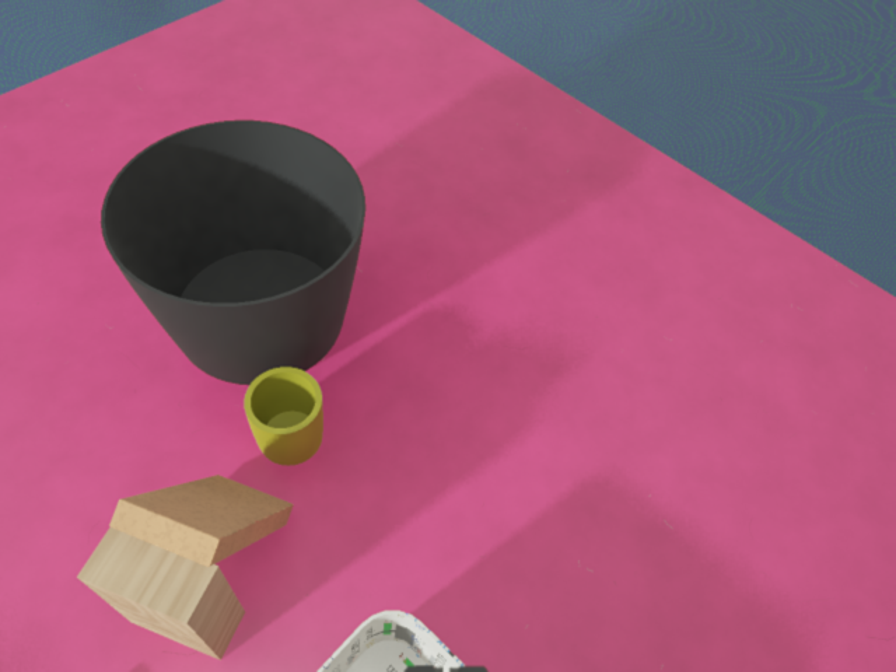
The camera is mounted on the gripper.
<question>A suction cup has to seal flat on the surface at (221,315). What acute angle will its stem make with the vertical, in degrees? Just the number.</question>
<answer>84</answer>
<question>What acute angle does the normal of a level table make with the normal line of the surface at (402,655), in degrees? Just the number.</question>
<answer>1</answer>
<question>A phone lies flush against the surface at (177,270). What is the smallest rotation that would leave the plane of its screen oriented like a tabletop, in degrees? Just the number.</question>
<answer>80</answer>
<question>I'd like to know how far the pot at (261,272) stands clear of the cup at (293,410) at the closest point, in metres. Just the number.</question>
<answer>0.014</answer>
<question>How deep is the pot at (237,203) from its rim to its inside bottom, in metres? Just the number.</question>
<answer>0.128</answer>
